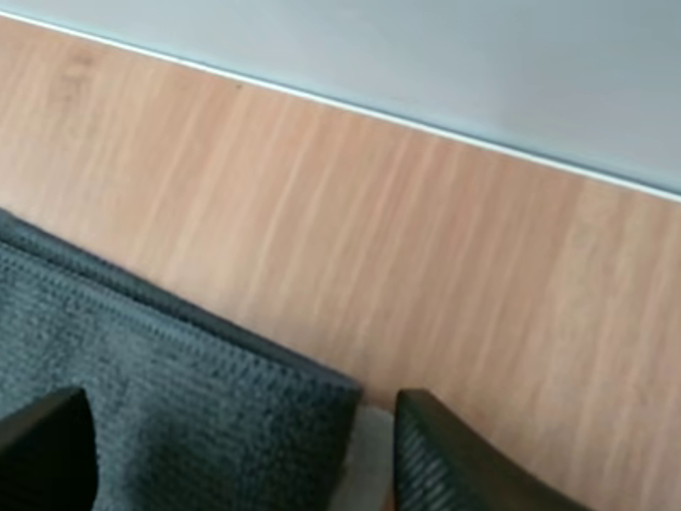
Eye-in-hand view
At what distance from the camera does the spot at pixel (630, 226) appear? Answer in a sentence. That's 5 inches.
Not the pixel distance, the real one: how far is the spot at pixel (287, 462) from the spot at pixel (202, 67)? Tell me briefly. Somewhere around 4 inches.
distance from camera to the spot at pixel (287, 462)? Answer in a sentence. I'd estimate 5 inches.
Camera distance of the spot at pixel (202, 67)? Tell me briefly. About 6 inches from the camera.
